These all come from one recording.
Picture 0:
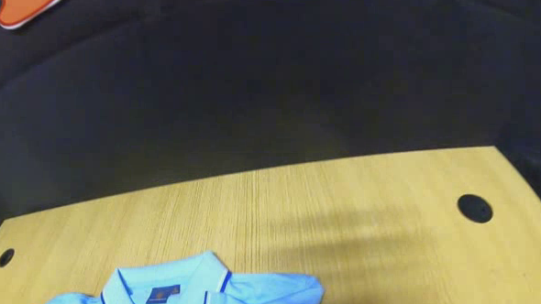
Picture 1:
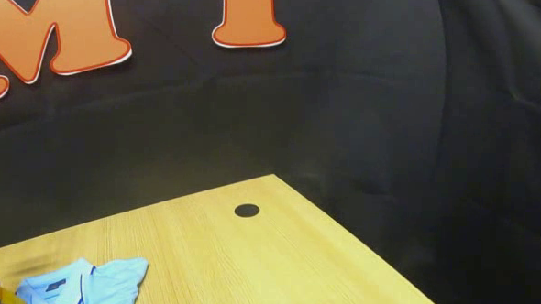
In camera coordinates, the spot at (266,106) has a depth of 66 centimetres.
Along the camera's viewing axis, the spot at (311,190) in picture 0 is 39 centimetres out.
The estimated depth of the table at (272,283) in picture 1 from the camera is 37 centimetres.
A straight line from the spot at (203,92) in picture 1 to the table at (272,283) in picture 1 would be 43 centimetres long.
